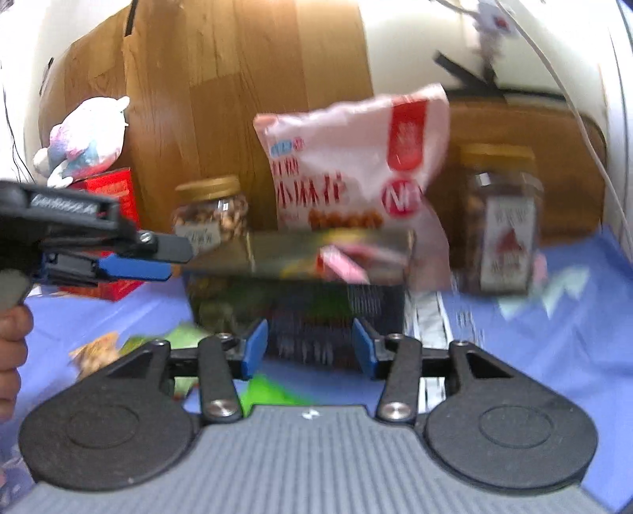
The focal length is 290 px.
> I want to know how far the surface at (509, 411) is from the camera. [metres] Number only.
0.047
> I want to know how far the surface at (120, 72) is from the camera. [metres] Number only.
0.374
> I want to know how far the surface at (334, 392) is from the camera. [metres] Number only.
0.200
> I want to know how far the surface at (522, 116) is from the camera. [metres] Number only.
0.277
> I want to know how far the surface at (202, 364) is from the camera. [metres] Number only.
0.076
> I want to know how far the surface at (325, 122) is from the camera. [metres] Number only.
0.304
